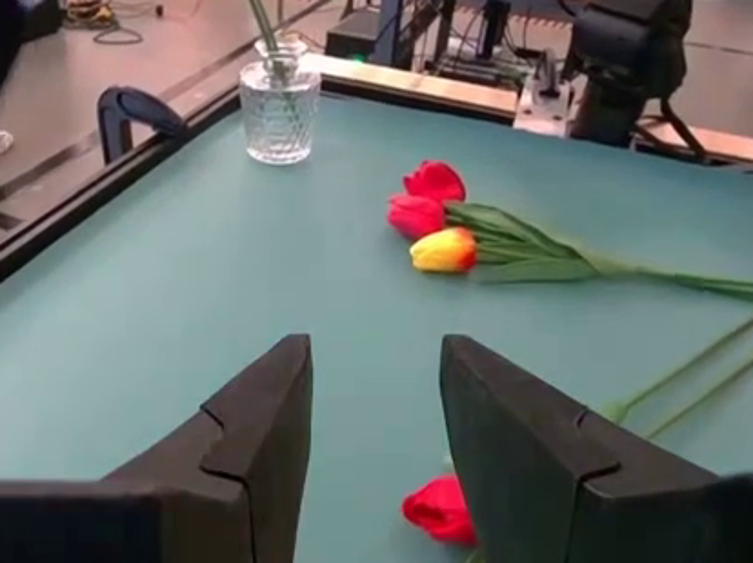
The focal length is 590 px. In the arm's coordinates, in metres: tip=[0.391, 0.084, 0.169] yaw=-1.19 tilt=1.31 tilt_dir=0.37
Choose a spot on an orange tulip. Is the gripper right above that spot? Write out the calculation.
Orange tulip: pixel (444, 249)
Spot straight below the gripper: below the image
Gap right in the image ≈ 0.076 m
Gap up in the image ≈ 0.262 m
Image right, in the arm's axes = (cos(yaw), sin(yaw)) = (cos(-1.19), sin(-1.19)) = (0.372, -0.928)
Image up, in the arm's axes = (-sin(yaw), cos(yaw)) = (0.928, 0.372)
Move = gap right × image right + gap up × image up = 0.076 × (0.372, -0.928) + 0.262 × (0.928, 0.372) = (0.271, 0.027) m
New position = tip + move = (0.391, 0.084) + (0.271, 0.027) = (0.662, 0.111) m
Length of the move = √(0.271² + 0.027²) = 0.272 m
Lined up (within 0.02 m)? 0.272 ≥ 0.02, so no
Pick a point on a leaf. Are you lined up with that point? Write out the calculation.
Leaf: pixel (546, 269)
Spot straight below the gripper: below the image
Gap right in the image ≈ 0.151 m
Gap up in the image ≈ 0.261 m
Image right, in the arm's axes = (cos(yaw), sin(yaw)) = (cos(-1.19), sin(-1.19)) = (0.372, -0.928)
Image up, in the arm's axes = (-sin(yaw), cos(yaw)) = (0.928, 0.372)
Move = gap right × image right + gap up × image up = 0.151 × (0.372, -0.928) + 0.261 × (0.928, 0.372) = (0.298, -0.043) m
New position = tip + move = (0.391, 0.084) + (0.298, -0.043) = (0.689, 0.041) m
Length of the move = √(0.298² + (-0.043)²) = 0.301 m
Lined up (within 0.02 m)? 0.301 ≥ 0.02, so no
